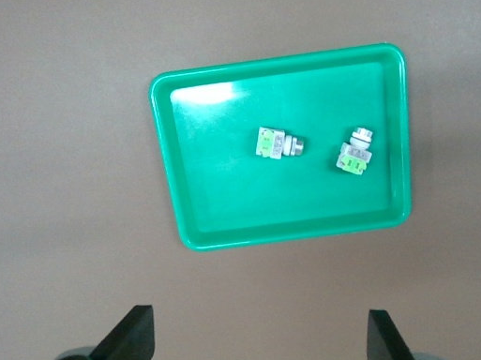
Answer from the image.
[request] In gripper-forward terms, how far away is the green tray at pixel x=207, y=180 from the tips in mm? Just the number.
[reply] 370
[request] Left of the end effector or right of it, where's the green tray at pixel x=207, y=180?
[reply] left
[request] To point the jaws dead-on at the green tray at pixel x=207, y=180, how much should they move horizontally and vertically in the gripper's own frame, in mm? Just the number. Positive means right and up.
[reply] (-102, 49)
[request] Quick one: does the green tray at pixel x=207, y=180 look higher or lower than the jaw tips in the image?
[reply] higher
